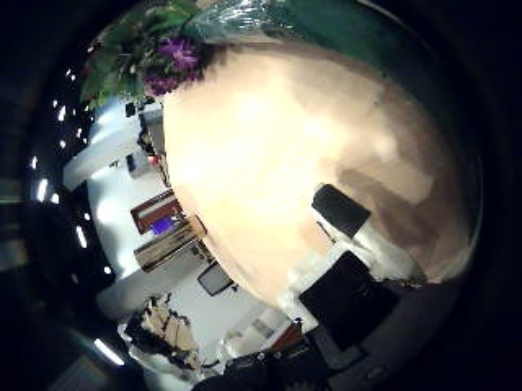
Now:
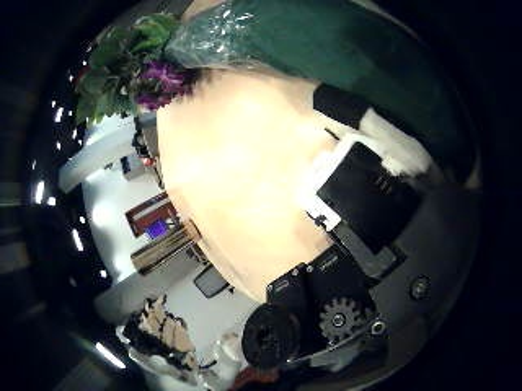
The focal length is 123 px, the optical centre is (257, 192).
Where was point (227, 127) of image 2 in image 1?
[241, 111]
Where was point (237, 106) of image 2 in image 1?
[253, 87]
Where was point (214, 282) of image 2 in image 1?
[219, 280]
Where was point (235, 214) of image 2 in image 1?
[246, 208]
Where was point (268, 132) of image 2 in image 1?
[290, 113]
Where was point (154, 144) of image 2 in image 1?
[159, 142]
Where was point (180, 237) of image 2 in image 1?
[184, 233]
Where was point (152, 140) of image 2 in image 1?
[158, 138]
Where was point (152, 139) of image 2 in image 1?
[158, 137]
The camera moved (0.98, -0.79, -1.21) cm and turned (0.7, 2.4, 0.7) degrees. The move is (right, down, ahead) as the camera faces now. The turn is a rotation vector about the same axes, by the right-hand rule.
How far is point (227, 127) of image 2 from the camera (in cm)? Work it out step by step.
Same point in image 1: (241, 111)
Lens distortion: too large to triangulate
Depth by eye ≈ 10.6 cm
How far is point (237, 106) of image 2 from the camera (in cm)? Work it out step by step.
Same point in image 1: (253, 87)
Lens distortion: too large to triangulate
Depth by eye ≈ 8.9 cm
